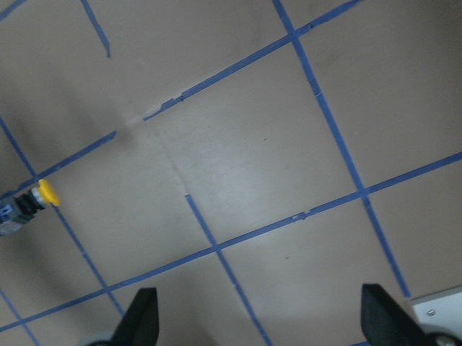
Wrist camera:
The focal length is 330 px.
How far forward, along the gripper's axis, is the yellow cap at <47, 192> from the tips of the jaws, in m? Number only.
0.26
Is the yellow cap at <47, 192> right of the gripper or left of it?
left
